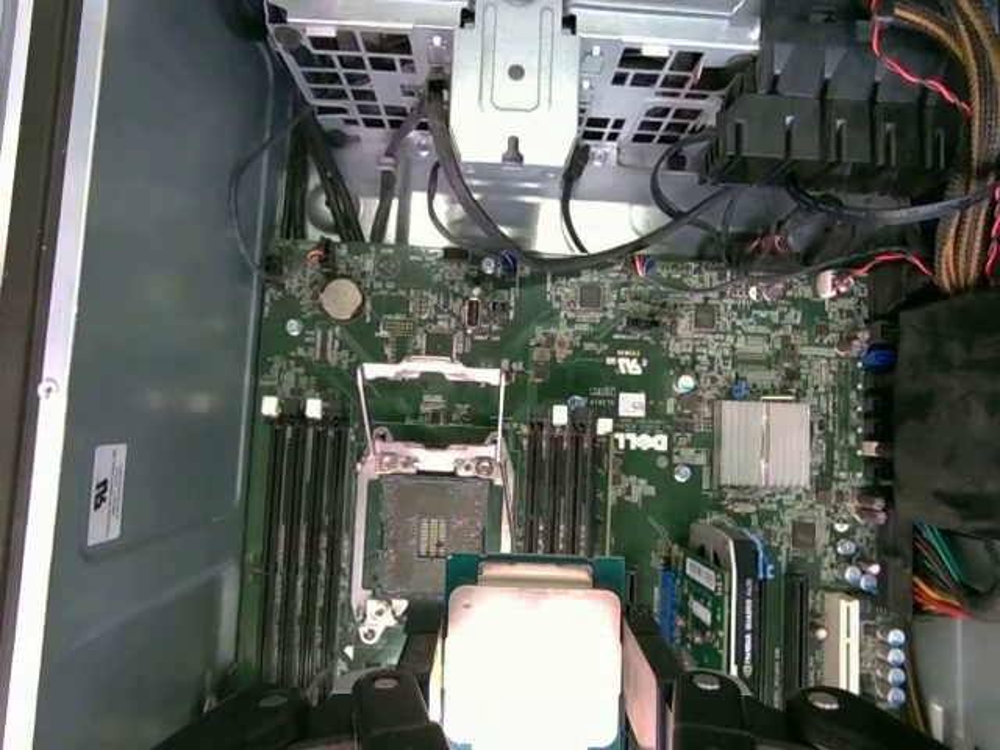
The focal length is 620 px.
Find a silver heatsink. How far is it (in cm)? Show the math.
Pixel: (761, 441)
Opposite edges: (716, 444), (810, 444)
Span in the image = 810 - 716 = 94 px
Real span ≈ 4.5 cm
Distance = focal length · real span / span in the image = 620 · 4.5 / 94 = 29.7 cm
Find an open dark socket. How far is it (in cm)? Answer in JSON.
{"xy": [425, 532], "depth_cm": 29.7}
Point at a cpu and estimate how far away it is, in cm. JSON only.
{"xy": [532, 655], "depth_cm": 14.8}
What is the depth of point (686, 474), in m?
0.302
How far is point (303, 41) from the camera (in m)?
0.249
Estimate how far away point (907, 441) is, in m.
0.274
